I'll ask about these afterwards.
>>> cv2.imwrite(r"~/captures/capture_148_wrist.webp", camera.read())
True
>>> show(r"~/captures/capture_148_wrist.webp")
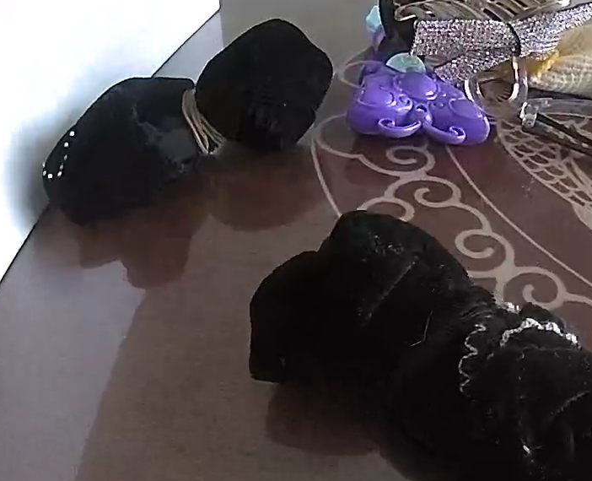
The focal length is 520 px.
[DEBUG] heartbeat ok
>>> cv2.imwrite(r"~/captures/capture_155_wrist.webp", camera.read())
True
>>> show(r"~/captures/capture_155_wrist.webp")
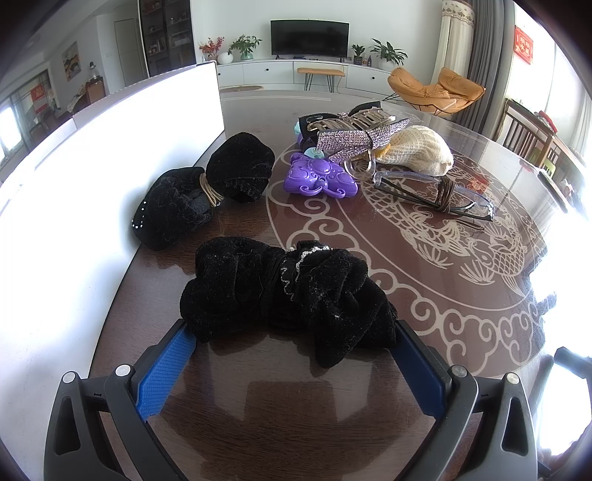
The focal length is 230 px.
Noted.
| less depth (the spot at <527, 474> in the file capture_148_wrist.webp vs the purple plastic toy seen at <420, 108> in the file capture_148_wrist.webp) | the spot at <527, 474> in the file capture_148_wrist.webp |
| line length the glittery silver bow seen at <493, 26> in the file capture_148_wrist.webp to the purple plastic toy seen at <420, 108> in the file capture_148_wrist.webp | 4.7 cm |
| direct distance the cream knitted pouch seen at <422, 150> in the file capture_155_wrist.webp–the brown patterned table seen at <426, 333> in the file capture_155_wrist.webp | 17.1 cm |
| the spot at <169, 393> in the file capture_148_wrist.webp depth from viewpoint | 13.7 cm |
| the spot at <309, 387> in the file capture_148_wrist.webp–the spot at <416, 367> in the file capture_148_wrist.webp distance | 4.1 cm |
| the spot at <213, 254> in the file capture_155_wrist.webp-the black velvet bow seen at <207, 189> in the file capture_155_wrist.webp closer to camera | the spot at <213, 254> in the file capture_155_wrist.webp |
